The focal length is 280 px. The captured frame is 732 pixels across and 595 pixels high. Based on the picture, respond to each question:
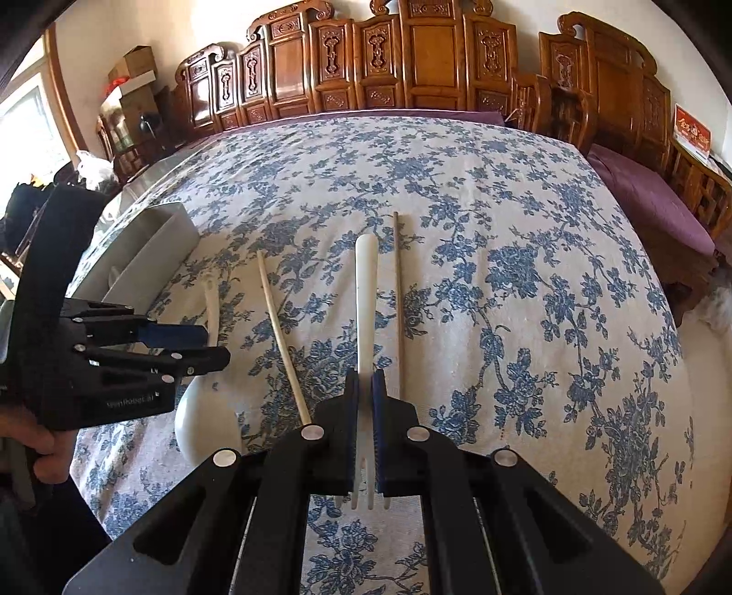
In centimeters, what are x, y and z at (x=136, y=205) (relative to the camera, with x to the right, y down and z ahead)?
(-56.1, -25.4, 48.8)

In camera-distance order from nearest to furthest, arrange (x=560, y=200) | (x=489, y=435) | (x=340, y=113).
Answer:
(x=489, y=435) < (x=560, y=200) < (x=340, y=113)

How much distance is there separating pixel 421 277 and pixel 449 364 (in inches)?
3.04

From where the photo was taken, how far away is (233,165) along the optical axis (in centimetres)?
46.2

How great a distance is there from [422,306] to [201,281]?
216 millimetres

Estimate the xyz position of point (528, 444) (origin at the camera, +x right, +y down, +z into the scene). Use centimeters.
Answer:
(9.6, 7.9, 13.1)

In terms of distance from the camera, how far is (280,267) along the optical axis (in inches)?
9.78

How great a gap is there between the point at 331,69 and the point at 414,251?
129.7 cm

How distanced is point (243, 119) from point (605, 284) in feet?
5.768

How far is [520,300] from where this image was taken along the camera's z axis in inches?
7.62

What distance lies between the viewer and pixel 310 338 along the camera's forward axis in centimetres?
19.7

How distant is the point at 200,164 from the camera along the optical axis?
544 millimetres

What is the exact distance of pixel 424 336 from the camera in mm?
187

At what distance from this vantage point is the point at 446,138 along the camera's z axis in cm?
41.3

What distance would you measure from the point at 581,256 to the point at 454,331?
16.8 centimetres

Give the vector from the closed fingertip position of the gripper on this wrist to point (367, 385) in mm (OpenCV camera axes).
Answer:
(0, -3, -7)

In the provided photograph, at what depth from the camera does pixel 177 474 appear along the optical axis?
13.8 cm

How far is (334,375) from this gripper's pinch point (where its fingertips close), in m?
0.053

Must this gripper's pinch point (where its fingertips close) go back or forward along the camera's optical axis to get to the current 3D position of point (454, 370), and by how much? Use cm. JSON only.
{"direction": "forward", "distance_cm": 3.9}

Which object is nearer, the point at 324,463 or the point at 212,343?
the point at 324,463

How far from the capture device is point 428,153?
37.3cm

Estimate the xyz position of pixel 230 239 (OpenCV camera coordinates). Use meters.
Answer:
(-0.151, -0.079, 0.288)

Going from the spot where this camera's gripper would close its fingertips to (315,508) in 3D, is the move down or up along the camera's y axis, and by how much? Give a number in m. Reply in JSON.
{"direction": "down", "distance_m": 0.074}

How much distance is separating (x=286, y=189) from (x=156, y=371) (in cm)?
29.8

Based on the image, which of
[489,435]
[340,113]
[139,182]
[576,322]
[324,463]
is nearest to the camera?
[324,463]

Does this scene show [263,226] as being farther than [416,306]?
Yes
